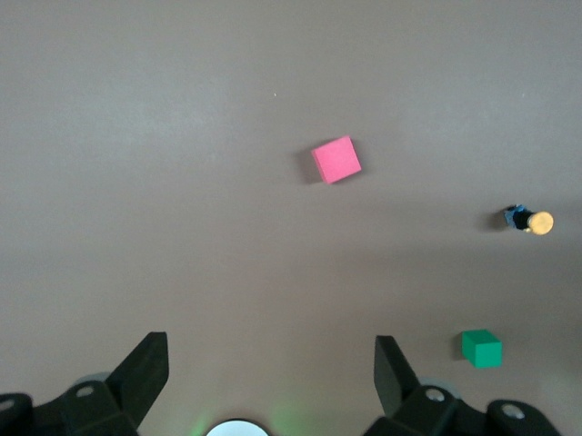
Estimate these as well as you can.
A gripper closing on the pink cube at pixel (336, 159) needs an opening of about 0.062 meters.
